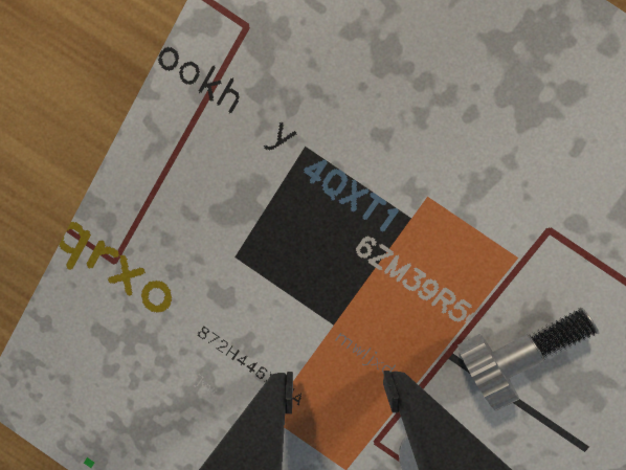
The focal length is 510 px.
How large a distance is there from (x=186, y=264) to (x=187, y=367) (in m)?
0.034

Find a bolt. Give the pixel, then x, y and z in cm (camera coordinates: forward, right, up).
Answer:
(520, 355), at (13.1, 5.4, -3.1)

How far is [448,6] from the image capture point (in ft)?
0.427

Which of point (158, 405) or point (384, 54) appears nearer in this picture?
point (384, 54)

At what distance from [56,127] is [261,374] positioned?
0.324ft

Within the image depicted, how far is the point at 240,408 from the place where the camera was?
0.529ft

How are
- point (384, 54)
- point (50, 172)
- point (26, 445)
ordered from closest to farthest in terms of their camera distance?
1. point (384, 54)
2. point (50, 172)
3. point (26, 445)

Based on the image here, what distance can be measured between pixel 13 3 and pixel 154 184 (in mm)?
67

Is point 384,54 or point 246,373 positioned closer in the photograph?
point 384,54

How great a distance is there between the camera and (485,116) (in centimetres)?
13.4

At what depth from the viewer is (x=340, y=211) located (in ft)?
0.473

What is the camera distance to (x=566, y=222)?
13.5 centimetres

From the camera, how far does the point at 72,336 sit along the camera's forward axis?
0.166 metres

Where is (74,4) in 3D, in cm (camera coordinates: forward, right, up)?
(14.6, -6.9, 6.7)

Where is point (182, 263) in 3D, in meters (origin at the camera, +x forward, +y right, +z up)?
(0.155, -0.040, -0.009)

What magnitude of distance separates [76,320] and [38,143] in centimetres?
5.7

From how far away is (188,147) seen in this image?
0.484 ft

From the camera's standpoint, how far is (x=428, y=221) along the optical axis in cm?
14.1
